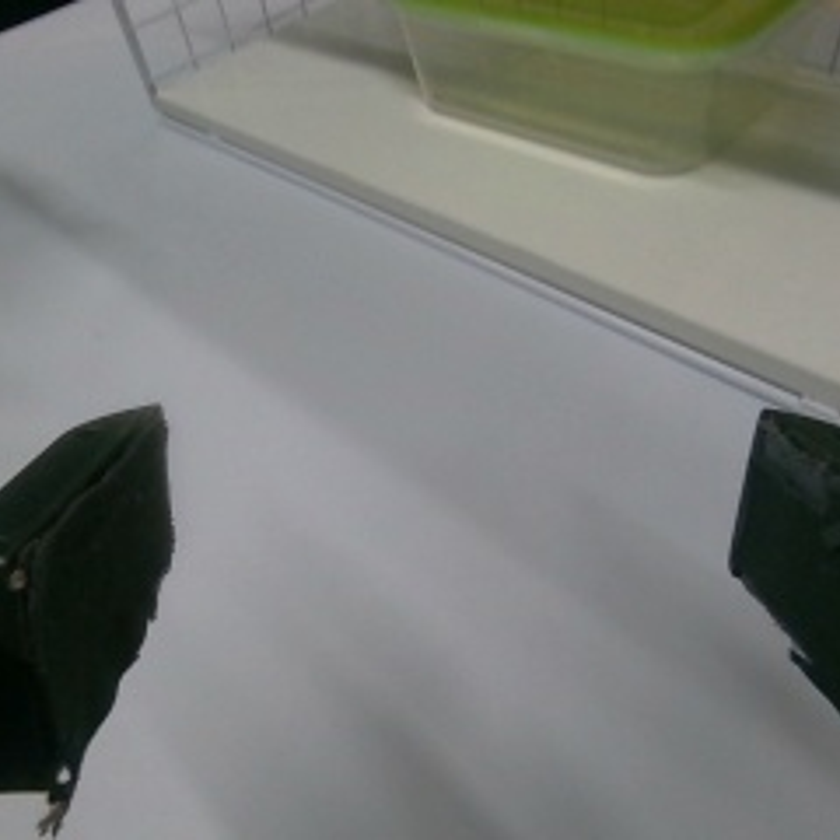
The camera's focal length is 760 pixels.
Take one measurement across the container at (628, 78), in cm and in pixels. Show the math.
Physical size ≈ 13.2 cm
Opposite edges: (421, 87), (775, 87)
Apparent size = 775 - 421 = 354 px
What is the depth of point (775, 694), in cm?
15.7
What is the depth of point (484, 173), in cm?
28.4
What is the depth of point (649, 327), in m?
0.229
